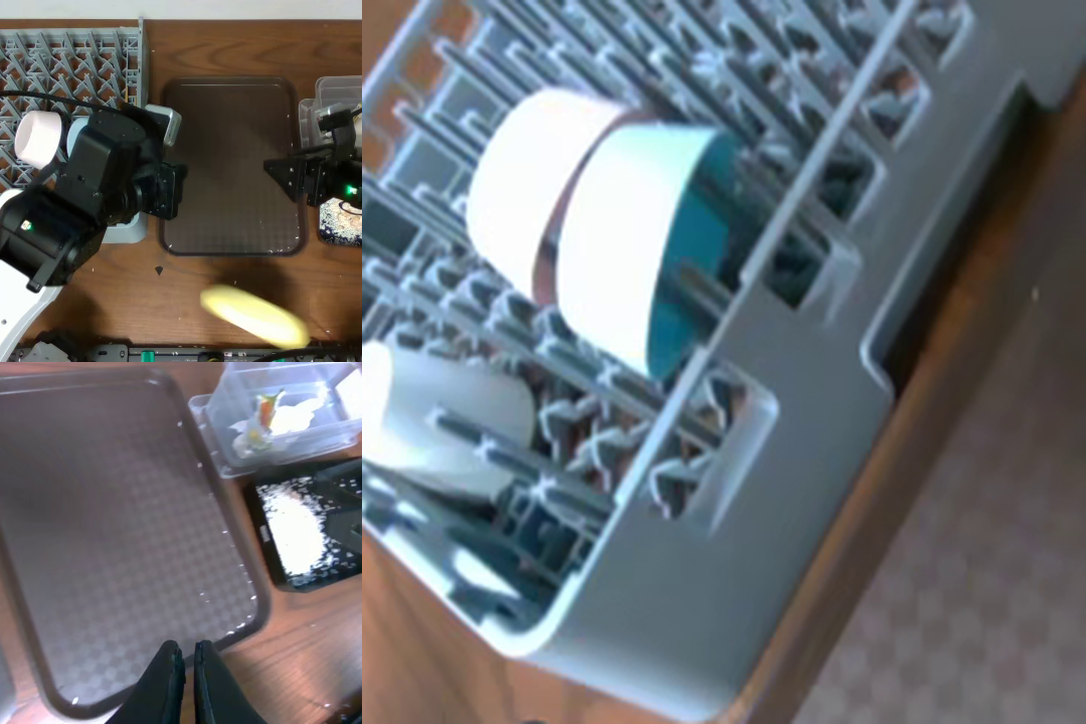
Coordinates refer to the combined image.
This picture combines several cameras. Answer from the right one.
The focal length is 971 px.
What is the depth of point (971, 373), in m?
0.409
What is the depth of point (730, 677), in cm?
40.6
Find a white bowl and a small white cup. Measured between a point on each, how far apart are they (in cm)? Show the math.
White bowl: pixel (530, 177), depth: about 45.8 cm
Small white cup: pixel (408, 412), depth: about 46.9 cm
Difference across the image: about 12.8 cm
Depth difference = 46.9 - 45.8 = 1.1 cm
Straight-line distance = sqrt(difference across the image^2 + depth difference^2) = sqrt(12.8^2 + 1.1^2) = 12.8 cm
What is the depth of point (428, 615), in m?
0.553
